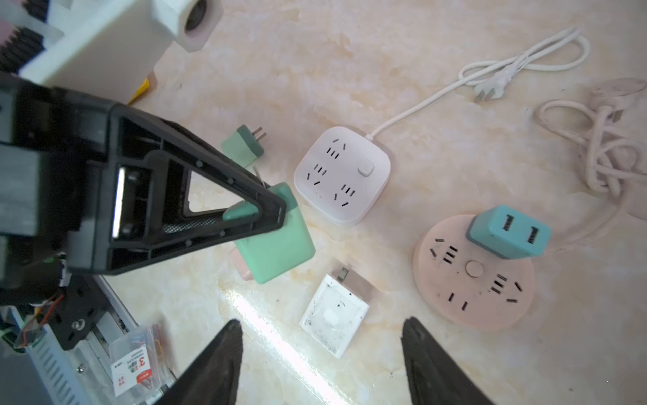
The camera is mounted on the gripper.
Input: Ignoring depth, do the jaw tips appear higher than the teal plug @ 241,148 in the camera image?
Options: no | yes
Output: no
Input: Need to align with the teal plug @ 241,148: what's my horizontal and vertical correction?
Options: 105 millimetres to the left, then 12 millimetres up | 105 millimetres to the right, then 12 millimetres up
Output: 105 millimetres to the left, then 12 millimetres up
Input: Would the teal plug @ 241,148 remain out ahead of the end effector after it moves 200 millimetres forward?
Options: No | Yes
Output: Yes
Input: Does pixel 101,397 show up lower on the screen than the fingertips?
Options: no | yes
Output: yes
